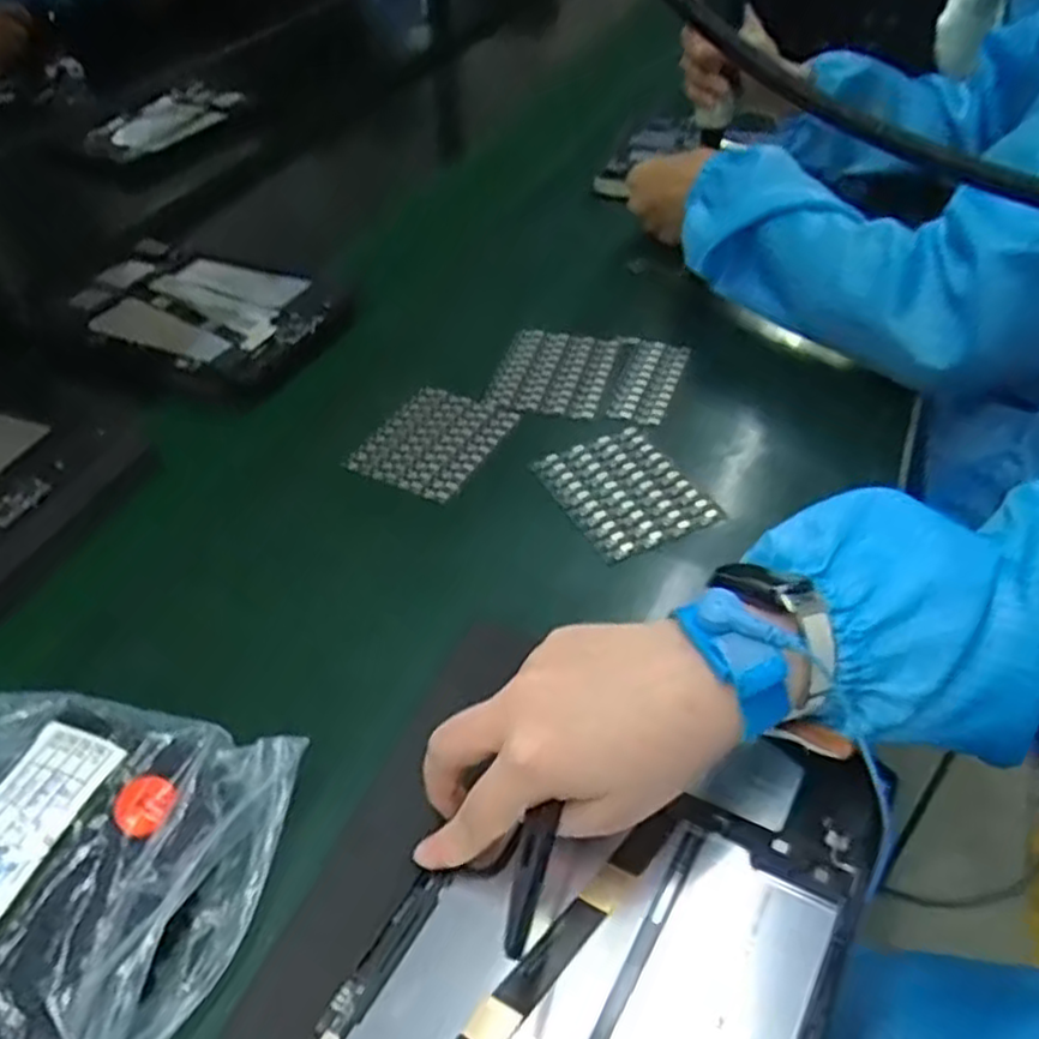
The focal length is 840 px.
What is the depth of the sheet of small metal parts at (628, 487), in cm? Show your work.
Edge pixels: (531, 466), (724, 519)
Physical size ≈ 12.5 cm
Size in pixels = √((724 - 531)² + (519 - 466)²) = 200 px
Distance from the camera = focal length · physical size / size in pixels = 840 · 12.5 / 200 = 52.5 cm
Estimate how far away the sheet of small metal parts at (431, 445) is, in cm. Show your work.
Edge pixels: (345, 464), (519, 414)
Physical size ≈ 12.1 cm
Size in pixels = √((519 - 345)² + (464 - 414)²) = 181 px
Distance from the camera = focal length · physical size / size in pixels = 840 · 12.1 / 181 = 56.2 cm
